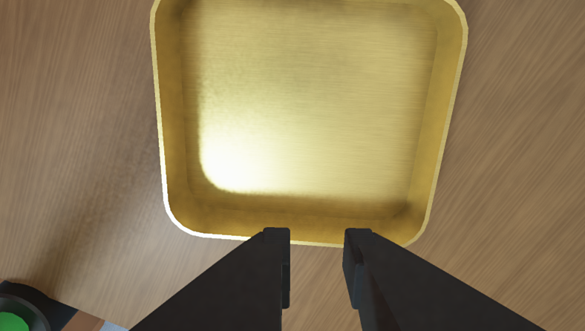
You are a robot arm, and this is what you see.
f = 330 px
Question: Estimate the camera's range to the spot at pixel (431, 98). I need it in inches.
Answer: 10.6 inches.

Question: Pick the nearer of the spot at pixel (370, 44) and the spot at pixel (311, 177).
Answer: The spot at pixel (370, 44).

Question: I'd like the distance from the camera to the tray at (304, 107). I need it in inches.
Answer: 11.3 inches.

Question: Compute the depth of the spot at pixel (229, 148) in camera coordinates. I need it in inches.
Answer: 12.0 inches.

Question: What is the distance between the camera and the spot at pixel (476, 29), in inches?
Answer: 10.4 inches.

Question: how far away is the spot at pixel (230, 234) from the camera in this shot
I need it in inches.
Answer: 11.2 inches.

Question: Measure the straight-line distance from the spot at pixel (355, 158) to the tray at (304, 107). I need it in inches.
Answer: 2.6 inches.

